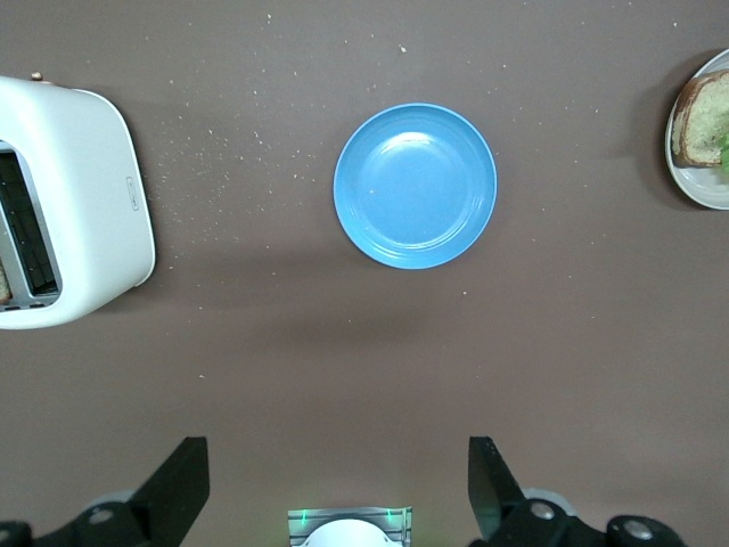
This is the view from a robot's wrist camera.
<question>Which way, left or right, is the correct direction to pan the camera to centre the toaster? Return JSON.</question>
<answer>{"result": "left"}</answer>
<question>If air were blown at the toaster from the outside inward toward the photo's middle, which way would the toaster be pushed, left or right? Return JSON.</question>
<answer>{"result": "right"}</answer>
